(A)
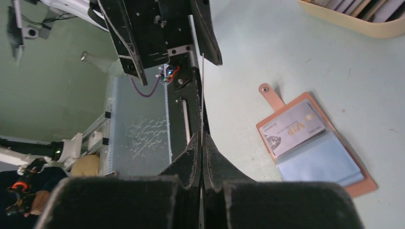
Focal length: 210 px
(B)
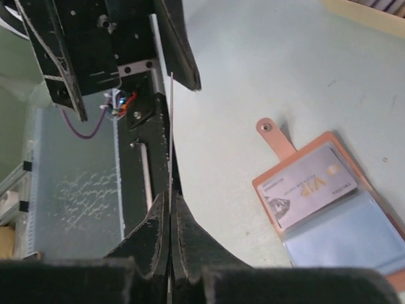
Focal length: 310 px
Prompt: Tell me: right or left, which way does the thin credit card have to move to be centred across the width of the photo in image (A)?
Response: Left.

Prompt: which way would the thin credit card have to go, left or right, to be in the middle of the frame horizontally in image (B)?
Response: Left.

